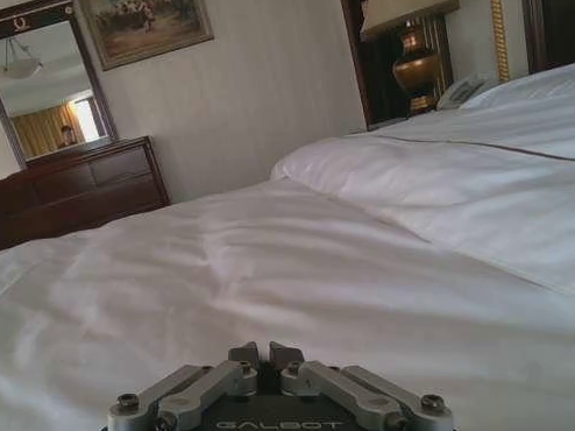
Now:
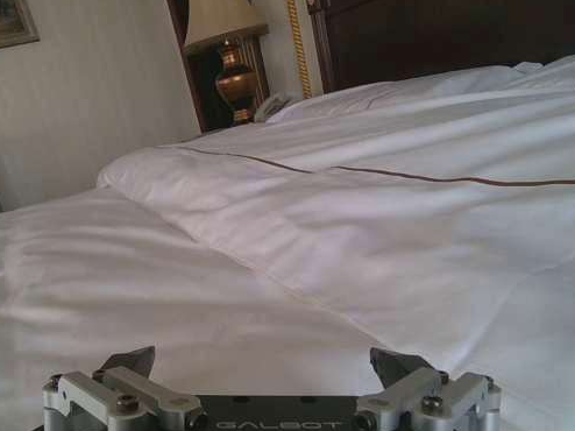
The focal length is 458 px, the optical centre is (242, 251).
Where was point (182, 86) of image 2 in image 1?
[349, 76]
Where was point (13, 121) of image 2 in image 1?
[187, 117]
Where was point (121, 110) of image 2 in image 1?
[286, 102]
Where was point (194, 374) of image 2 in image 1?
[527, 426]
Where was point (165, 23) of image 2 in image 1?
[335, 12]
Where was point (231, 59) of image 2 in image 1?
[412, 42]
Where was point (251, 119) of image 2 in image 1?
[433, 107]
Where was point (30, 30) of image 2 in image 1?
[206, 30]
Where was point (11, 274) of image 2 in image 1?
[216, 264]
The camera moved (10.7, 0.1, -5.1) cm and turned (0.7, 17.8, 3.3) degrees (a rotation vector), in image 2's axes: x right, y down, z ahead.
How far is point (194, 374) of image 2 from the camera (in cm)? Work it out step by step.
Match in image 1: (527, 426)
Lens distortion: small
With the camera's turn undone = (527, 426) rotated by (-0.7, -17.8, -3.3) degrees = (366, 399)
Parallax in x = 366 - 194 = 172 px
Pixels from centre = 366 - 242 = 124 px
Depth = (focal length * move right - pixels from centre * move ahead) / parallax = (458 * 10.7 - 124 * (-5.1)) / 172 = (4900.6 - (-632.4)) / 172 = 5533 / 172 = 32.2 cm
